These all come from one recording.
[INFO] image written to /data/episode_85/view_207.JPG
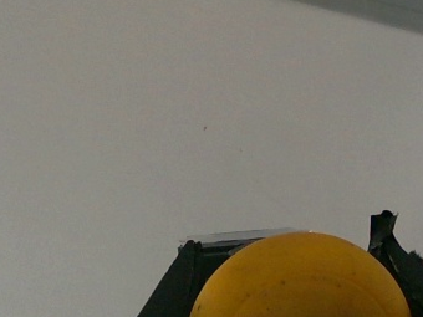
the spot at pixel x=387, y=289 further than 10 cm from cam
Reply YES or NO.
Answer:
NO
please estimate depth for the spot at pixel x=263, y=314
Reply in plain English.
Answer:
The spot at pixel x=263, y=314 sits about 7.6 cm away.
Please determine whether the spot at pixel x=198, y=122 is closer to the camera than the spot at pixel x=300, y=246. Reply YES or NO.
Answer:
NO
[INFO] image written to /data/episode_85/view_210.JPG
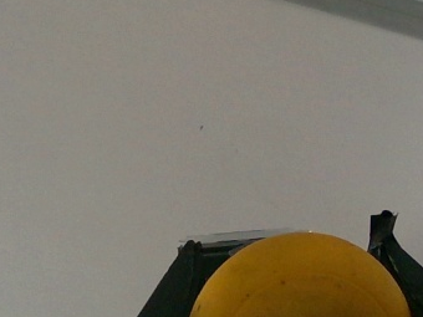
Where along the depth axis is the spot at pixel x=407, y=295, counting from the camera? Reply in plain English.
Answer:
Close to 8.1 cm.
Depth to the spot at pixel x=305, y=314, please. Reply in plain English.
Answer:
Roughly 7.6 cm.
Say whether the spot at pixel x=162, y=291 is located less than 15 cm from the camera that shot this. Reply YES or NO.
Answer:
YES
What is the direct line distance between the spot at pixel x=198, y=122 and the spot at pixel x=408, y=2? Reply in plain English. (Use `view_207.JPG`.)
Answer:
I get 39.7 cm.
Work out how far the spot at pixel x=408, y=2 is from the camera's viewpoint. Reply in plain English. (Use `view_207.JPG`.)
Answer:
79.1 cm.
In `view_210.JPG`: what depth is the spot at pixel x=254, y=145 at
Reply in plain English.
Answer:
It's 79.4 cm away.
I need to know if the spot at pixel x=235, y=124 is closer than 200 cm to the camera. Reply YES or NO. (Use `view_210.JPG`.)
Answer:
YES
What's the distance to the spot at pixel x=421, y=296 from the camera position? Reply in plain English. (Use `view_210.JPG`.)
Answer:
The spot at pixel x=421, y=296 sits about 8.0 cm away.
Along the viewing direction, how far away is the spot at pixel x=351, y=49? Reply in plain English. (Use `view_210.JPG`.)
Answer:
It's about 79.4 cm away.
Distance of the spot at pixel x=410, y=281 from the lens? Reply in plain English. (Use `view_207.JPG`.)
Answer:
The camera is 8.4 cm from the spot at pixel x=410, y=281.
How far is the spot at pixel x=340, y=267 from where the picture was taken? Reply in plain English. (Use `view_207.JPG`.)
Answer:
Roughly 7.9 cm from the viewpoint.
